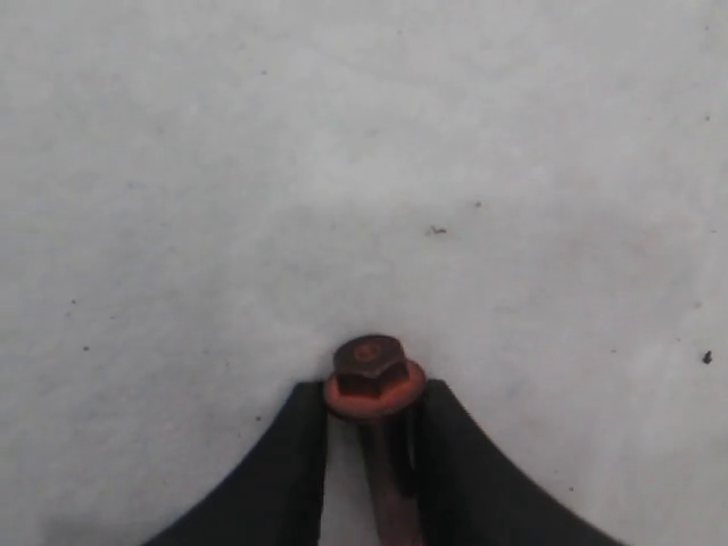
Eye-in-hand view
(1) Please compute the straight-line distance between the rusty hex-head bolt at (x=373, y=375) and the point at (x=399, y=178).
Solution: That's roughly 0.036 m.
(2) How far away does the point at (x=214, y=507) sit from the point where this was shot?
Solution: Roughly 0.065 m from the viewpoint.
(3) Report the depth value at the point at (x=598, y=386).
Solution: I'd say 0.123 m.
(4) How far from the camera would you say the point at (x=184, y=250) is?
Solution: Depth: 0.100 m.
